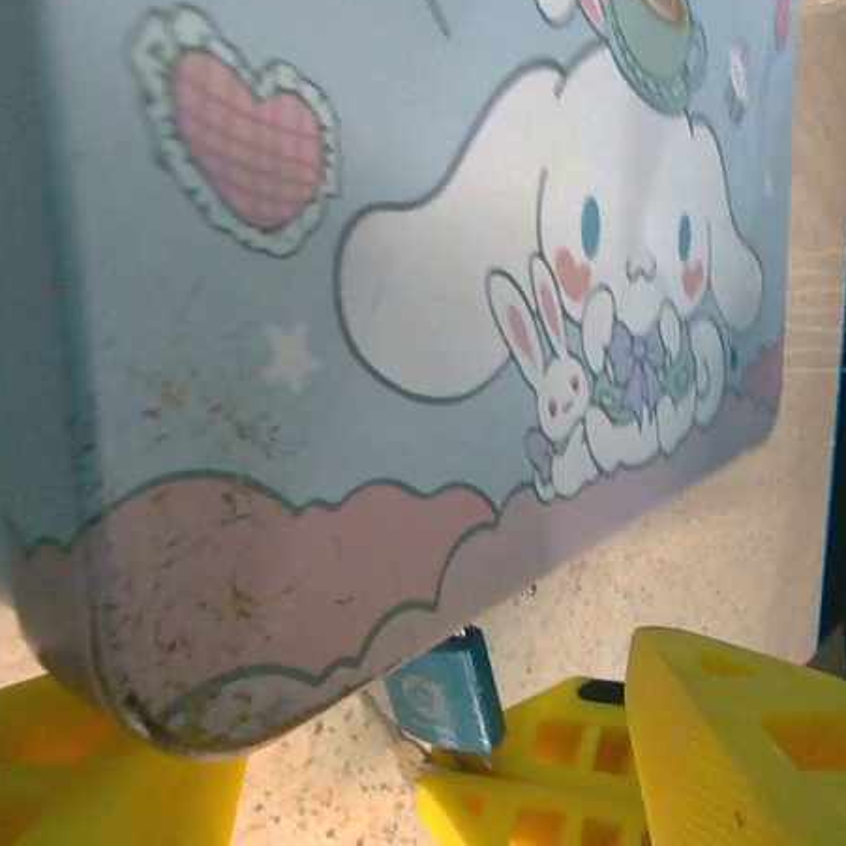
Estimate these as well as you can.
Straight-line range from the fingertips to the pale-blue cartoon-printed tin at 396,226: 5.5 centimetres.
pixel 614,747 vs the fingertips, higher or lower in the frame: Lower.
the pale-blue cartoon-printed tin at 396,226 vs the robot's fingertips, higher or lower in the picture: Higher.
